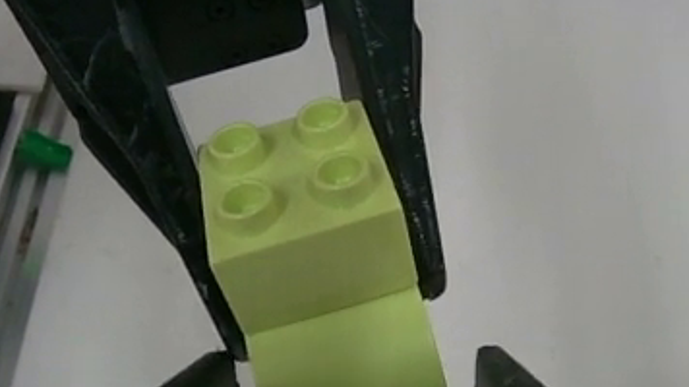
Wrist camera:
Tell me how far the end effector's fingertips are from the yellow-green lego @ (308,238). -> approximately 0.04 metres
